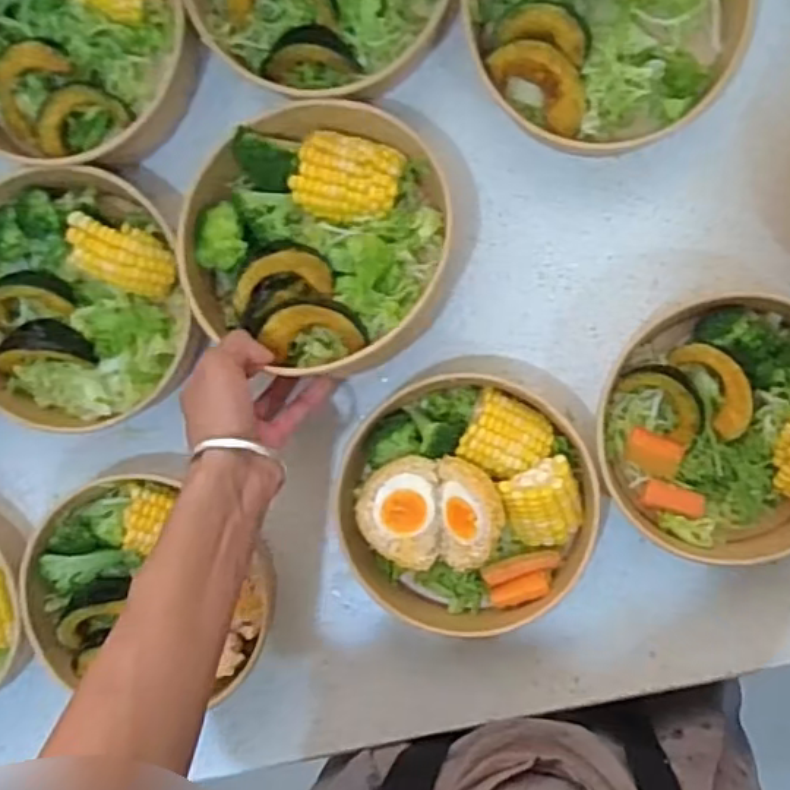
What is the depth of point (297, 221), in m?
0.506
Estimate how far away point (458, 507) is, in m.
0.538
